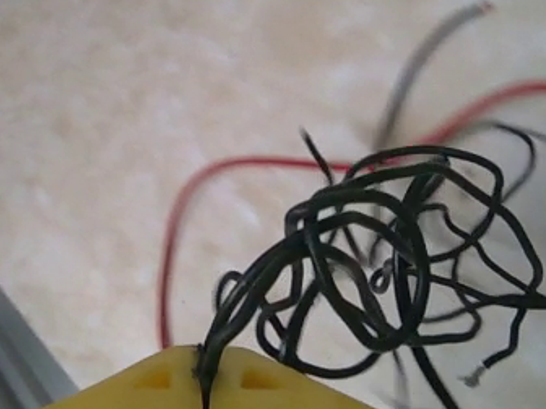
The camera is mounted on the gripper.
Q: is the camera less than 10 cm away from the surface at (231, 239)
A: No
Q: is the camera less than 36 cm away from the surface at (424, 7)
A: Yes
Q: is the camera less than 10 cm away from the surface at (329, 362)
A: No
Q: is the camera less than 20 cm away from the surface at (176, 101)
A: No
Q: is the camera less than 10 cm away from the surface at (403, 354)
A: No
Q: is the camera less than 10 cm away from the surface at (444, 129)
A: No
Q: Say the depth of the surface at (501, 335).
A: 20.3 cm
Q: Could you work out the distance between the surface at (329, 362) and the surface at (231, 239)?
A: 6.9 cm
